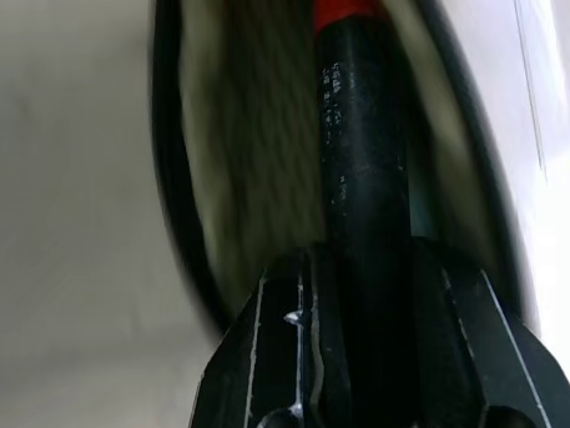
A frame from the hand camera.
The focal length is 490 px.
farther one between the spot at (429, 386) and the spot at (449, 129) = The spot at (449, 129)
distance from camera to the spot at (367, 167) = 90 mm
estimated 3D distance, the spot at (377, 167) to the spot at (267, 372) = 44 mm
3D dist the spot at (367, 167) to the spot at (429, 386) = 40 mm
